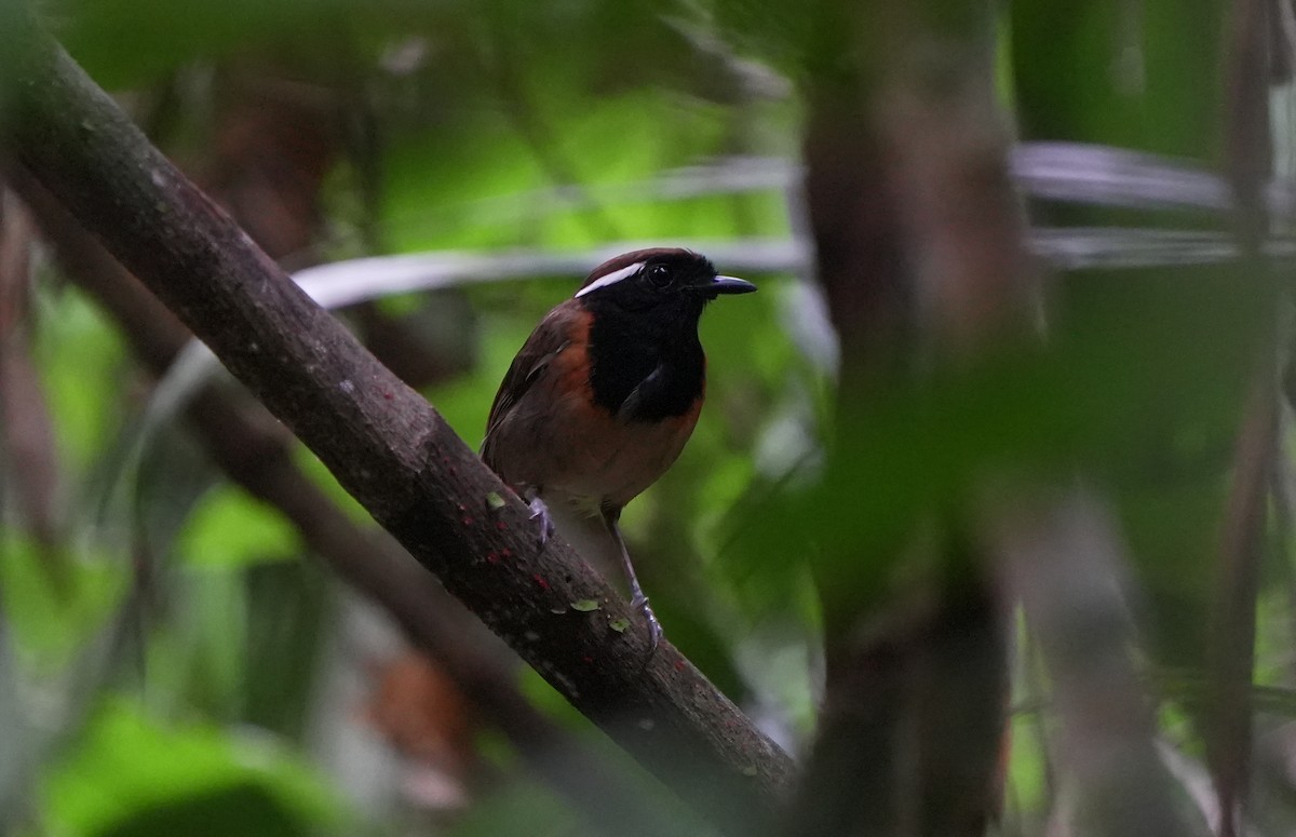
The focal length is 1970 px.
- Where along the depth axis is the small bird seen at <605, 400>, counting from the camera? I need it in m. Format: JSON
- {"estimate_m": 0.583}
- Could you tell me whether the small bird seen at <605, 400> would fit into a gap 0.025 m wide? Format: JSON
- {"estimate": false}
